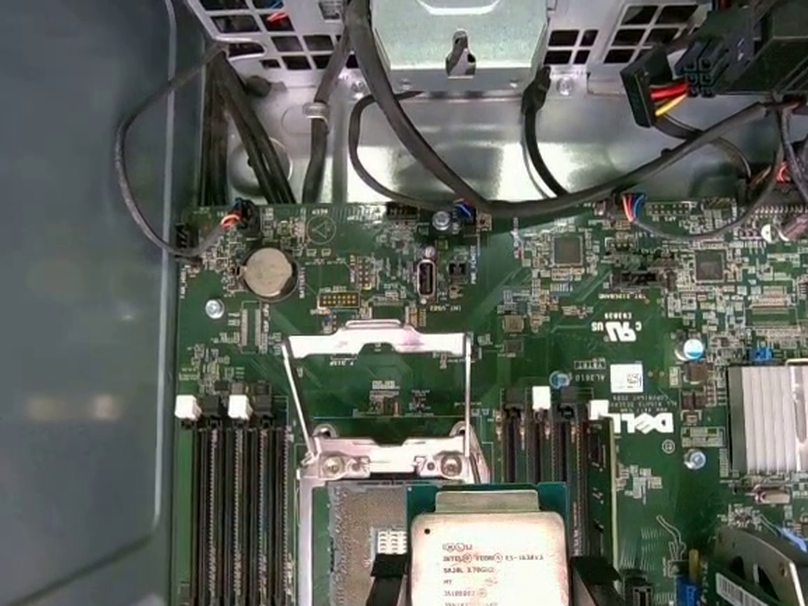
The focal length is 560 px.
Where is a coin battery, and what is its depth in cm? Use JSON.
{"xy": [268, 273], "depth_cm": 22.5}
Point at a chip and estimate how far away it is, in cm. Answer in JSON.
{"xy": [489, 585], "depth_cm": 14.5}
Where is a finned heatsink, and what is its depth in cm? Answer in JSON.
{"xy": [794, 417], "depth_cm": 20.9}
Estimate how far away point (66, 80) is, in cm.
16.8
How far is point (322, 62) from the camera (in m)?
0.24
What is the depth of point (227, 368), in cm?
22.7
